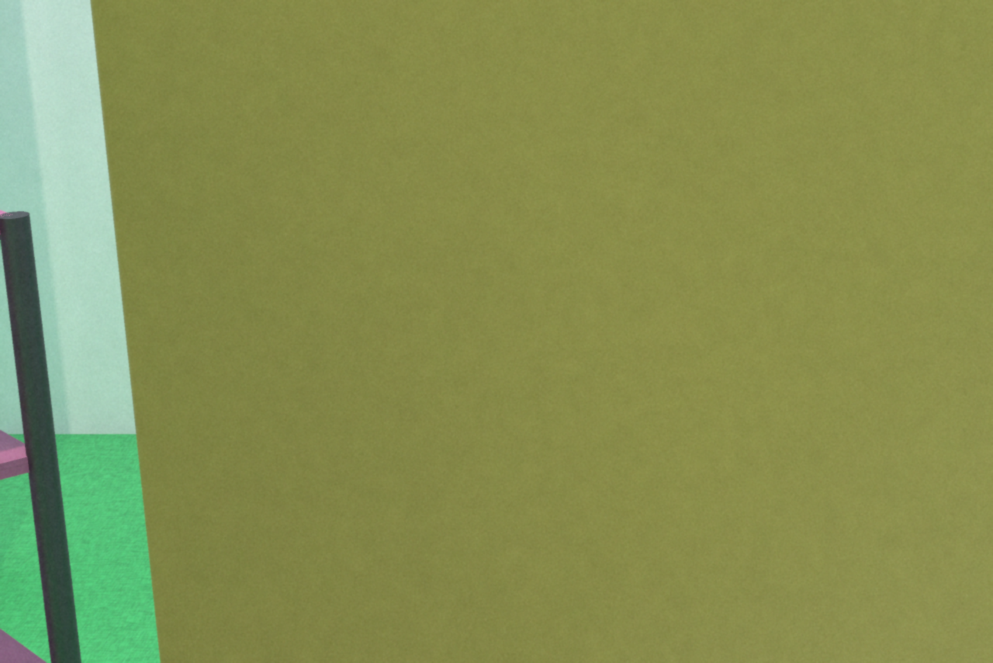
**Question:** distance camera the point at (588, 175)
Answer in meters.
**Answer:** approximately 0.226 m

**Question:** distance camera the point at (981, 529)
Answer in meters.
**Answer:** approximately 0.210 m

**Question:** distance camera the point at (766, 462)
Answer in meters.
**Answer:** approximately 0.222 m

**Question:** distance camera the point at (17, 156)
Answer in meters.
**Answer:** approximately 3.231 m

**Question:** distance camera the point at (43, 607)
Answer in meters.
**Answer:** approximately 2.731 m

**Question:** distance camera the point at (288, 42)
Answer in meters.
**Answer:** approximately 0.245 m

